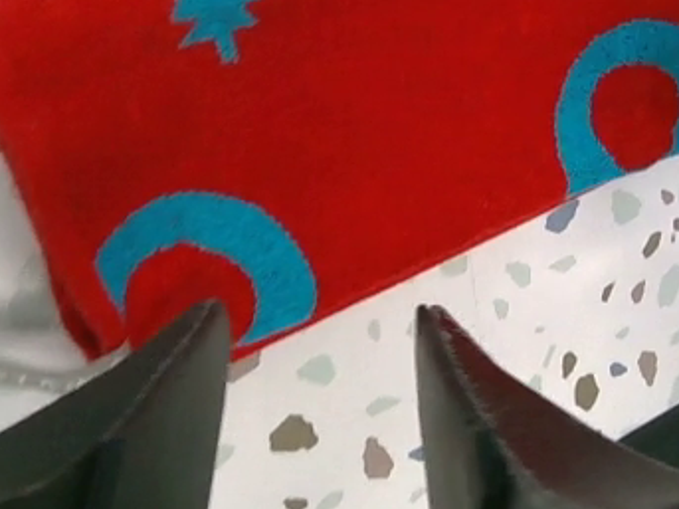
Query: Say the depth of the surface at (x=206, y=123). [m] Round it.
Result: 0.22 meters
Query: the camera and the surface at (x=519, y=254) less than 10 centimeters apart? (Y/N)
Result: N
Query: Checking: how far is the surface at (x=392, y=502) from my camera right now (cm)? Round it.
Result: 32 centimeters
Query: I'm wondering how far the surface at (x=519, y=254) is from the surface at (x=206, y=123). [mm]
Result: 152 millimeters
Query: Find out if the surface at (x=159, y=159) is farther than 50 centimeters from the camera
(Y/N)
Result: N
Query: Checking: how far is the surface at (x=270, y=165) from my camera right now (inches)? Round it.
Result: 9 inches
